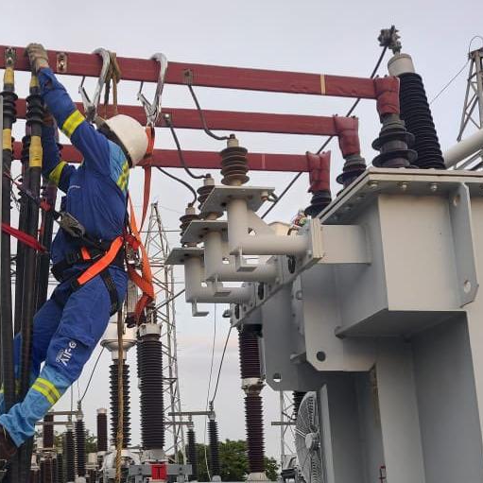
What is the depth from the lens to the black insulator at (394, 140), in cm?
499.2
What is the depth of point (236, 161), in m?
4.766
